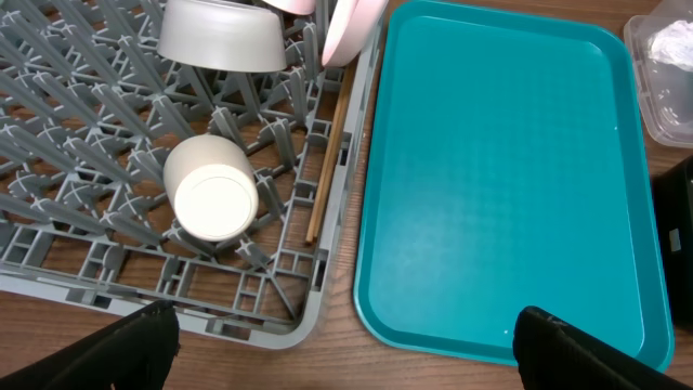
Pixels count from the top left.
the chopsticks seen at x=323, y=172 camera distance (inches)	13.5
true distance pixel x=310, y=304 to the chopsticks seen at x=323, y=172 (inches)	5.8
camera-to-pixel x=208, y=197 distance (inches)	9.4
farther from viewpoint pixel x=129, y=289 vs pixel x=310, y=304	pixel x=129, y=289
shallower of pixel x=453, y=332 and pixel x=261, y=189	pixel x=261, y=189
